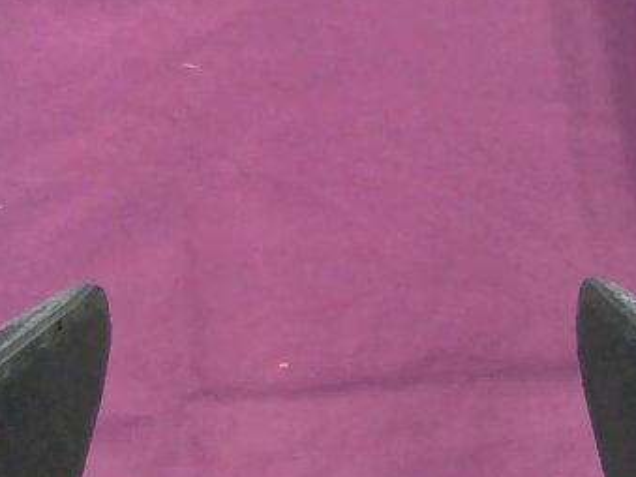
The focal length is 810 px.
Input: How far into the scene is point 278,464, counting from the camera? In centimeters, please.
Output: 40.5 cm
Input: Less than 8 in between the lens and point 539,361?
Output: No
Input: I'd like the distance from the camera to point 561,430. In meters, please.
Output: 0.410 m
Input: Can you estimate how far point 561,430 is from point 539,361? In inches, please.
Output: 1.4 in
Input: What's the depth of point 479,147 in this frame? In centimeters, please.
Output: 45.6 cm
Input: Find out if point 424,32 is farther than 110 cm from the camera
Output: No
